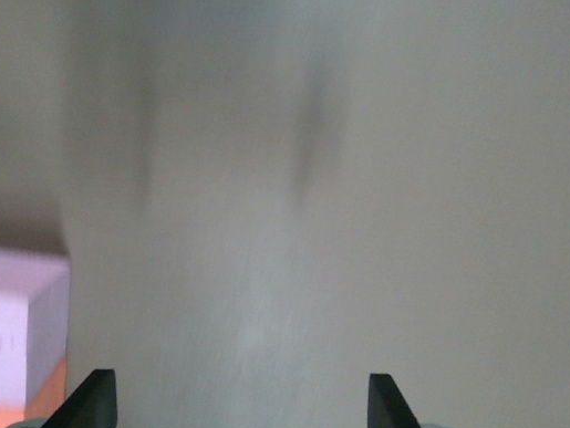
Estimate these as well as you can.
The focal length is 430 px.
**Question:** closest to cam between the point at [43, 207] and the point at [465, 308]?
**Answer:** point at [43, 207]

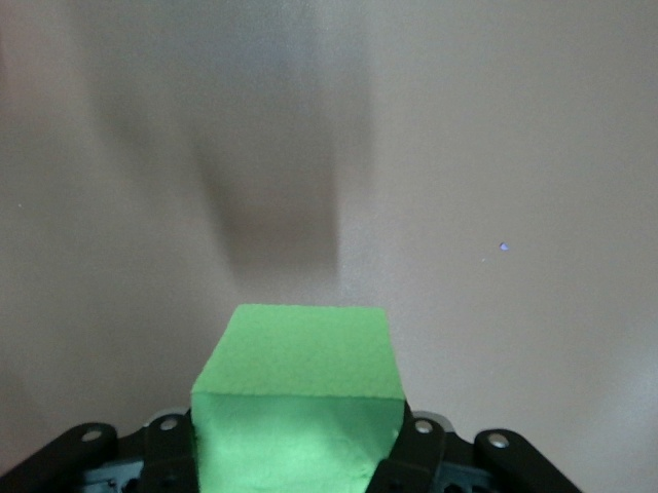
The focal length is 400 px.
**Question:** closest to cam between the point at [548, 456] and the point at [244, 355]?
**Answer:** point at [244, 355]

